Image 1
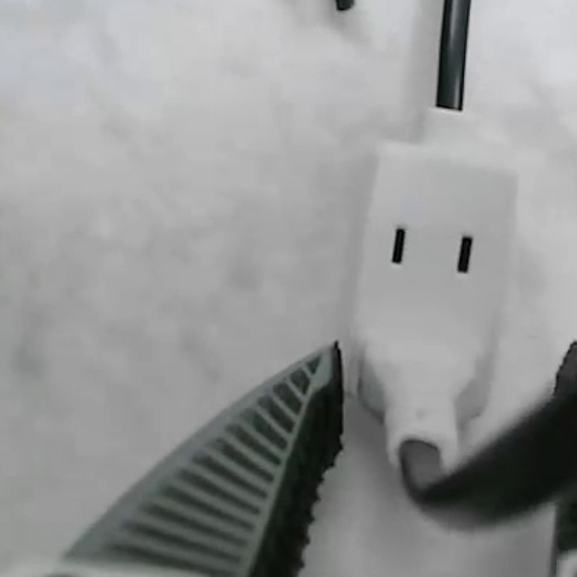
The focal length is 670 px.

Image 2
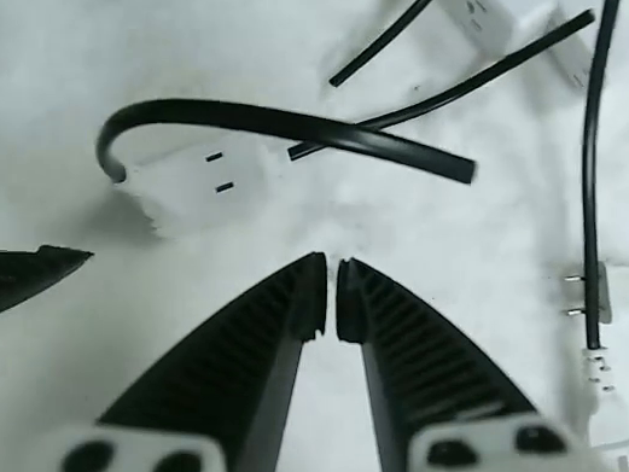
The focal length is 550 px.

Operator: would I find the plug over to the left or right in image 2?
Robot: left
